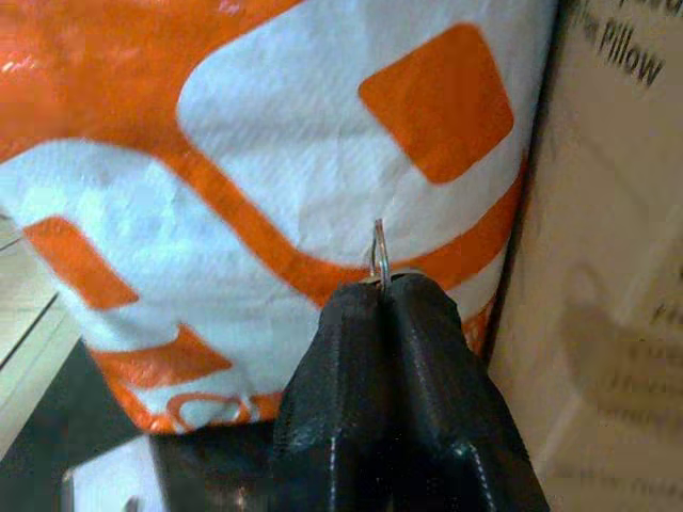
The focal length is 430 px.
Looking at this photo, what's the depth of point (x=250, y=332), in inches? 9.6 in
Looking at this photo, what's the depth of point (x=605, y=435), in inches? 6.0 in
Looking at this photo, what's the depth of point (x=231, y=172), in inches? 7.5 in
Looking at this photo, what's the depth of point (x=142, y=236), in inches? 8.4 in
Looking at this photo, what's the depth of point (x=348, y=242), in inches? 8.3 in
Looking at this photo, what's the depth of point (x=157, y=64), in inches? 6.6 in
